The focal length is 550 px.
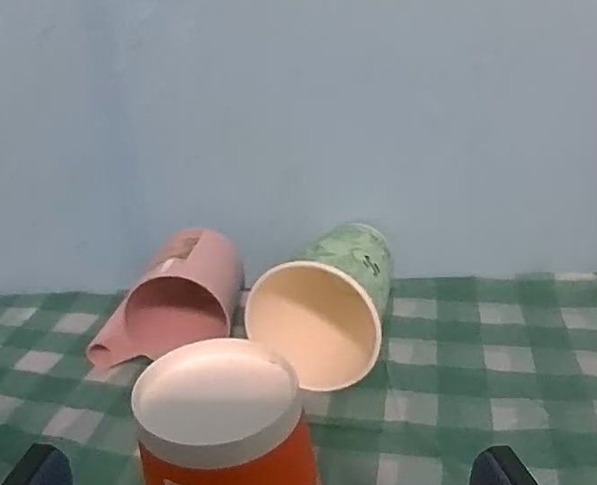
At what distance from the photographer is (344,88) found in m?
0.396

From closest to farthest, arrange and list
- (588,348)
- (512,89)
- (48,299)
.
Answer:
(588,348)
(512,89)
(48,299)

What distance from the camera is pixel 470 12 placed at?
0.362 meters

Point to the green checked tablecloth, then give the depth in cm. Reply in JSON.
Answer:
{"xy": [474, 424], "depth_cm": 29.8}

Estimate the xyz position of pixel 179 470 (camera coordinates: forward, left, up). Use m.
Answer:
(0.159, 0.037, -0.070)

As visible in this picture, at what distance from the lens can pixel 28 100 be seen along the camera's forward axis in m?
0.416

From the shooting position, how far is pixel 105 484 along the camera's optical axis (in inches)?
10.61

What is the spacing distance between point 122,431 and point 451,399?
8.01 inches

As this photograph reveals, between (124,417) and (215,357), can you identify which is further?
(124,417)

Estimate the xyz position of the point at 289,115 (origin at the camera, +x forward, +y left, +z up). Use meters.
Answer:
(0.409, 0.006, 0.096)

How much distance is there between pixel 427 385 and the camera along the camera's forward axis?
33.5 cm

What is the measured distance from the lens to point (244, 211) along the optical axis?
443 millimetres

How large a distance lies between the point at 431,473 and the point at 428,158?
237mm

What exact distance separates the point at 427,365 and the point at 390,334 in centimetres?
4.4

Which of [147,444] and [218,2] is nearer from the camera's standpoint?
[147,444]

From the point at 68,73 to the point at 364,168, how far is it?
24.8 cm

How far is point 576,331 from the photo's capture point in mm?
375

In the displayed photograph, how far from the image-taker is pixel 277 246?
1.484 ft
